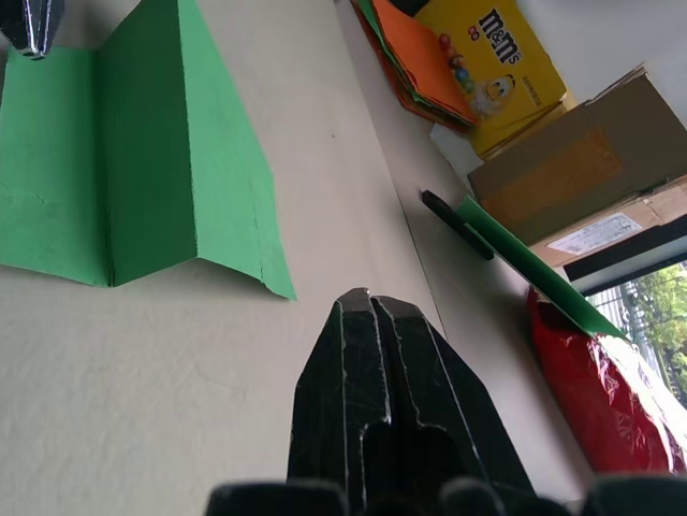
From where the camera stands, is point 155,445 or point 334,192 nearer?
point 155,445

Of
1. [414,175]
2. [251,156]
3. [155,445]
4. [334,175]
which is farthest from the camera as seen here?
[414,175]

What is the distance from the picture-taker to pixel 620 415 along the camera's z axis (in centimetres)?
29.6

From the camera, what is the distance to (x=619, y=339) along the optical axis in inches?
13.53

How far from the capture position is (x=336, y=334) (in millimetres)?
73

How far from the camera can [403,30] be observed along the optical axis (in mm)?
447

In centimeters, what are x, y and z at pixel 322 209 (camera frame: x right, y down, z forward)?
(-1.1, -2.4, 22.4)

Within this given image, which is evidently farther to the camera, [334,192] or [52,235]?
[334,192]

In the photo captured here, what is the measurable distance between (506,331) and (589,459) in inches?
4.57

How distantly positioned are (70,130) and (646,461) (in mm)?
382

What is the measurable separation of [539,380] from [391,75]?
1.010 ft

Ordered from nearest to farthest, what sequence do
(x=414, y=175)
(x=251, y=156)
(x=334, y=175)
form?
(x=251, y=156) → (x=334, y=175) → (x=414, y=175)

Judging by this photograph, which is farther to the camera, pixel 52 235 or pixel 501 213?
pixel 501 213

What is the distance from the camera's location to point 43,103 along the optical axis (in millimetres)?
136

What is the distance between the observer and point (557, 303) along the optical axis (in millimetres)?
303

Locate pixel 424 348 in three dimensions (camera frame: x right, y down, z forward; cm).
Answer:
(1.3, 1.5, 6.9)

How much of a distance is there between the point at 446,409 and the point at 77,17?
0.193 metres

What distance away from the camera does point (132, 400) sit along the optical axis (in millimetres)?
116

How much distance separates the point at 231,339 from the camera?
0.146 m

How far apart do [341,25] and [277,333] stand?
319 mm

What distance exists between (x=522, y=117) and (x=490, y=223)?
227mm

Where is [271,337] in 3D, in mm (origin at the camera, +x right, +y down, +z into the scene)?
(-27, 31, 159)

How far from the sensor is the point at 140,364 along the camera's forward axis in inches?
4.77
